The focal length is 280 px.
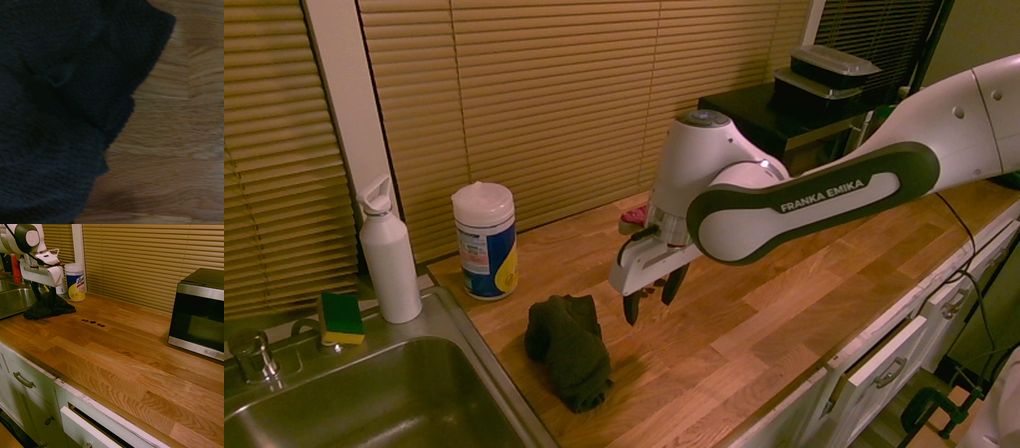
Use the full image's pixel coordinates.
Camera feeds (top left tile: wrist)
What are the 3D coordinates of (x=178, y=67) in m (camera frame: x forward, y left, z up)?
(0.247, -0.057, 0.039)

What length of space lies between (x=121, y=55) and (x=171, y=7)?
64 millimetres

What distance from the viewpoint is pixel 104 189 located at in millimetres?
238

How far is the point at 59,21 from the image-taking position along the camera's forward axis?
0.219m

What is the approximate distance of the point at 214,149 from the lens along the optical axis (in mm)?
239

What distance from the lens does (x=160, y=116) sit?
243 millimetres

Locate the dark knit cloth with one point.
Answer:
(44,112)

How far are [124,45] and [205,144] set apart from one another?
0.108 meters

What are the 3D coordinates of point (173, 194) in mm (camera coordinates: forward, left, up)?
(236, -50, -68)

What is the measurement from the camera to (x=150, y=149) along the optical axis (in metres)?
0.240

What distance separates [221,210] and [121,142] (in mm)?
97

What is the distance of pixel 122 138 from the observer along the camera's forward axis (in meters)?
0.242

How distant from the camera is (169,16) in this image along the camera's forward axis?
0.817 ft

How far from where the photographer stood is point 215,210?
0.765 feet

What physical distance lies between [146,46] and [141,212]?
139 mm
